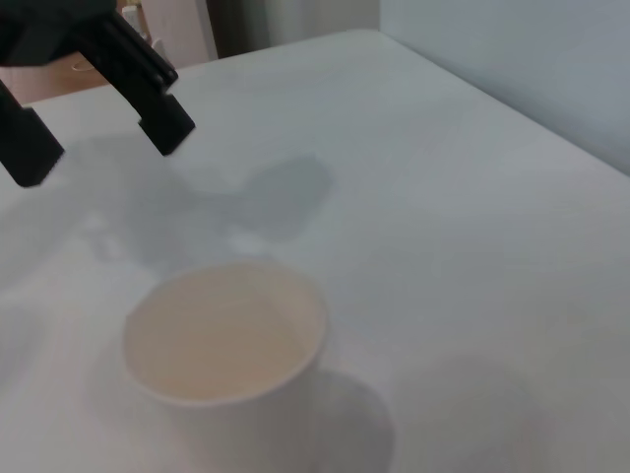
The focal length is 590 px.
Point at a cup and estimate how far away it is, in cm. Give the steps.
Location: (248, 423)
Edge pixels: (127, 368), (316, 368)
Apparent size = 316 - 127 = 189 px
Physical size: about 6.5 cm
Distance from the camera = focal length * physical size / apparent size = 590 * 6.5 / 189 = 20.3 cm
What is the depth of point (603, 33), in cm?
41.6
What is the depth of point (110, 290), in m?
0.368
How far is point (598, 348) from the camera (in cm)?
30.6
